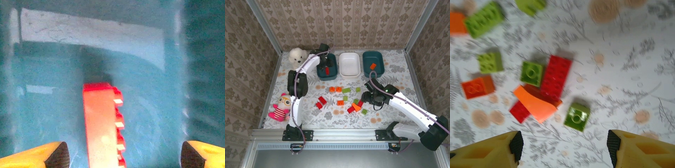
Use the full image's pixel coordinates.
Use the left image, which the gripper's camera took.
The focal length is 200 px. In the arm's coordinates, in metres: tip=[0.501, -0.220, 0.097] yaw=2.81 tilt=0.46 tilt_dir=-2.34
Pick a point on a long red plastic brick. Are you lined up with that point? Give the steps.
Long red plastic brick: at (103, 134)
Going straight down, the gripper lands at: (115, 131)
Gap right in the picture ≈ -0.006 m
Gap up in the picture ≈ 0.000 m
Picture right, in the arm's axes = (cos(yaw), sin(yaw)) = (cos(2.81), sin(2.81)) = (-0.946, 0.326)
Picture up, in the arm's axes = (-sin(yaw), cos(yaw)) = (-0.326, -0.946)
Move = gap right * picture right + gap up * picture up = -0.006 * (-0.946, 0.326) + 0.000 * (-0.326, -0.946) = (0.006, -0.002) m
New position = tip + move = (0.501, -0.220) + (0.006, -0.002) = (0.507, -0.222) m
Distance to move = sqrt(0.006^2 + (-0.002)^2) = 0.006 m
Lined up (within 0.02 m)? 0.006 < 0.02, so yes
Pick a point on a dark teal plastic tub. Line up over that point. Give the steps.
Dark teal plastic tub: at (210, 83)
Going straight down, the gripper lands at: (115, 131)
Gap right in the picture ≈ 0.068 m
Gap up in the picture ≈ 0.029 m
Picture right, in the arm's axes = (cos(yaw), sin(yaw)) = (cos(2.81), sin(2.81)) = (-0.946, 0.326)
Picture up, in the arm's axes = (-sin(yaw), cos(yaw)) = (-0.326, -0.946)
Move = gap right * picture right + gap up * picture up = 0.068 * (-0.946, 0.326) + 0.029 * (-0.326, -0.946) = (-0.074, -0.005) m
New position = tip + move = (0.501, -0.220) + (-0.074, -0.005) = (0.427, -0.225) m
Distance to move = sqrt((-0.074)^2 + (-0.005)^2) = 0.074 m
Lined up before moving (within 0.02 m)? 0.074 >= 0.02, so no
